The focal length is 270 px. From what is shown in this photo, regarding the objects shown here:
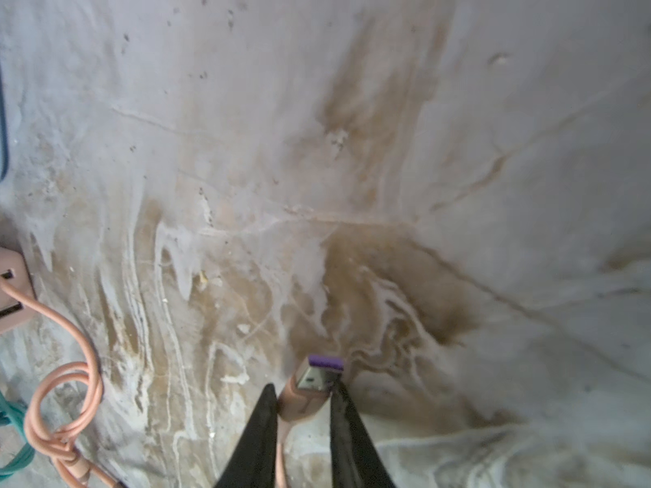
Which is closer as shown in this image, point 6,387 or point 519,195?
point 519,195

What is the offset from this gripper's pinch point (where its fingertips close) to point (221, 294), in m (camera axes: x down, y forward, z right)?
(-0.033, 0.005, -0.033)

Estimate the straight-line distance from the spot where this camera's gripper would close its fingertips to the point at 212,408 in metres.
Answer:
0.055

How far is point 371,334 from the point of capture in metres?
0.085

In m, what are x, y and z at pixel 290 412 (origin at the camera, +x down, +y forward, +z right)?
(0.053, 0.091, -0.012)

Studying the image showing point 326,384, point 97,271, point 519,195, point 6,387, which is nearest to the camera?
point 519,195

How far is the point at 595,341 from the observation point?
0.068 meters

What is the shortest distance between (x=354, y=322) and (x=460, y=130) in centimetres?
5.6

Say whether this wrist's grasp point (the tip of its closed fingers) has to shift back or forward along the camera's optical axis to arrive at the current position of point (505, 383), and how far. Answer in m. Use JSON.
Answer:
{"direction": "back", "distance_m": 0.018}

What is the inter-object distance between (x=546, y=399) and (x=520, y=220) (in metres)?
0.045

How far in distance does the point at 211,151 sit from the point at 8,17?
0.104 m

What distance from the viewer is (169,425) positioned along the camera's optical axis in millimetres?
136

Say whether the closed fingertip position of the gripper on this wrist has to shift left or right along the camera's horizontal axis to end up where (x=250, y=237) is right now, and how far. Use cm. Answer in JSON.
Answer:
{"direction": "left", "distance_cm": 1.9}

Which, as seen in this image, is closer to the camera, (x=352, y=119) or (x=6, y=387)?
(x=352, y=119)

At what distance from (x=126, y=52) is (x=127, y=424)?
0.575ft

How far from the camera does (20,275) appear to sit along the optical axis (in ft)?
0.454

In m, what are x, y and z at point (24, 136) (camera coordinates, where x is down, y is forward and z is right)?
(-0.045, 0.113, -0.136)

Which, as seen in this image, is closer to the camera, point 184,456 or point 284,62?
point 284,62

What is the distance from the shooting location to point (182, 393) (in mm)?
125

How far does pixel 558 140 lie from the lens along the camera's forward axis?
60mm

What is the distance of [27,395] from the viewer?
0.190 m

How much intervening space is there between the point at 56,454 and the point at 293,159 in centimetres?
19.7

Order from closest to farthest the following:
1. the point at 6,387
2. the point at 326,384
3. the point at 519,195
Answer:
the point at 519,195 < the point at 326,384 < the point at 6,387

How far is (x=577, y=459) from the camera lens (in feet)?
0.250

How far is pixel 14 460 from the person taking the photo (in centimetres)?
18.0

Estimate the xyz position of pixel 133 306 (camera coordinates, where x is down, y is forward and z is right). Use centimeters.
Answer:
(2.7, 11.9, -8.8)

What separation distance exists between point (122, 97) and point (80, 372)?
14.1 centimetres
